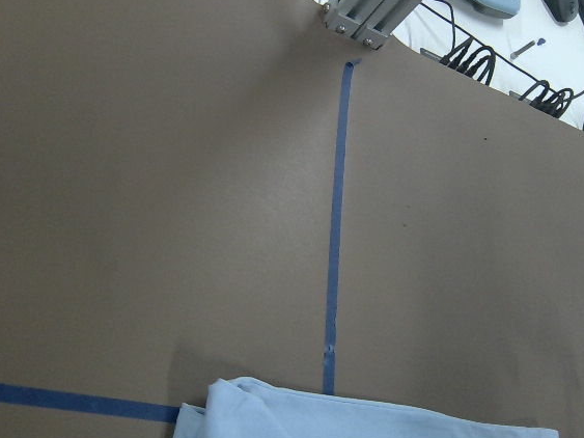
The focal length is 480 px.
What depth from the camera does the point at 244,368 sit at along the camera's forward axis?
352 millimetres

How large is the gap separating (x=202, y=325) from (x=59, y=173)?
0.484 ft

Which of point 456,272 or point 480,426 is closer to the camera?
point 480,426

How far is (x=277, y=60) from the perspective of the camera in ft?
1.489

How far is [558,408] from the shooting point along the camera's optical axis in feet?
1.558

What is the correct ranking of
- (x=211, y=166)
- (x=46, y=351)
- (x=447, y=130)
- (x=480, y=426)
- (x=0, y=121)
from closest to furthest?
(x=46, y=351) → (x=0, y=121) → (x=211, y=166) → (x=480, y=426) → (x=447, y=130)

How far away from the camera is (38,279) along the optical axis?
0.309 metres

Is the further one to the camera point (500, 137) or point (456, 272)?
point (500, 137)

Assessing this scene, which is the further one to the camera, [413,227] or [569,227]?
[569,227]

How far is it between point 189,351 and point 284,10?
0.336m

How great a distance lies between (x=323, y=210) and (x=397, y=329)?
0.122 metres

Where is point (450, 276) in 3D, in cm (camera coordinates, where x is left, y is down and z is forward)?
(-15.2, 5.5, 46.6)

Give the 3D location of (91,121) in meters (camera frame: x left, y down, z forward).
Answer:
(0.150, -0.073, 0.357)

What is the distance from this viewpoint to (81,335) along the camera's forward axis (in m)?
0.311

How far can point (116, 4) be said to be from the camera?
15.61 inches

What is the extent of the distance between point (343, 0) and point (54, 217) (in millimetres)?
328

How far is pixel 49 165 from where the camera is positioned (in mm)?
334

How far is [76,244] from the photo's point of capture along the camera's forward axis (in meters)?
0.326

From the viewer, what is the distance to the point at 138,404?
31.3 cm

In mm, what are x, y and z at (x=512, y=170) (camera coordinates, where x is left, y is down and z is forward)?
(-253, -55, 558)

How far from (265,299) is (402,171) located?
0.201m

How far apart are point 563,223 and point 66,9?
557mm

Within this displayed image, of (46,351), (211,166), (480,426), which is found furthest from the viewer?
(480,426)
